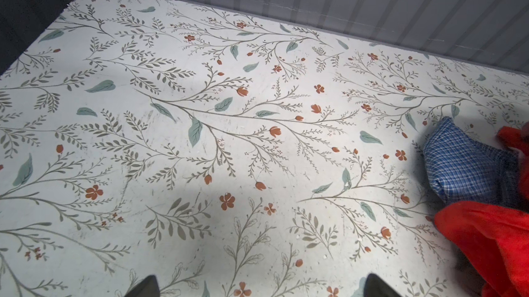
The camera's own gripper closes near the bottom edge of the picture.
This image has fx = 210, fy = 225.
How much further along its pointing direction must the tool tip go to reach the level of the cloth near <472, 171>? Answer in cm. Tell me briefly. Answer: 13.7cm.
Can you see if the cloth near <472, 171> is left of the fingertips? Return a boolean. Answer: false
